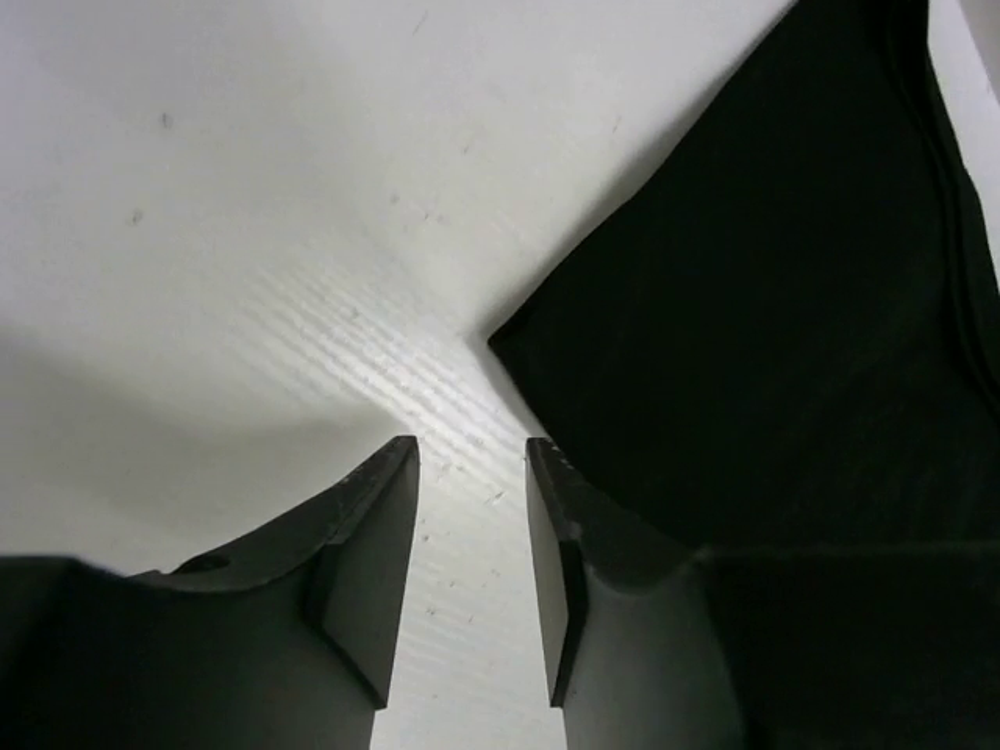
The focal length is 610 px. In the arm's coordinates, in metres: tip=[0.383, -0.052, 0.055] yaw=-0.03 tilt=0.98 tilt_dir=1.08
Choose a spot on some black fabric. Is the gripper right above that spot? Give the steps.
Black fabric: pixel (761, 358)
Going straight down, the gripper lands at: (401, 435)
Gap right in the picture ≈ 0.168 m
Gap up in the picture ≈ 0.022 m
Picture right, in the arm's axes = (cos(yaw), sin(yaw)) = (cos(-0.03), sin(-0.03)) = (1.000, -0.030)
Picture up, in the arm's axes = (-sin(yaw), cos(yaw)) = (0.030, 1.000)
Move = gap right * picture right + gap up * picture up = 0.168 * (1.000, -0.030) + 0.022 * (0.030, 1.000) = (0.169, 0.017) m
Target = tip + move = (0.383, -0.052) + (0.169, 0.017) = (0.552, -0.035) m
Distance to move = sqrt(0.169^2 + 0.017^2) = 0.170 m
Lined up (within 0.02 m)? 0.170 >= 0.02, so no
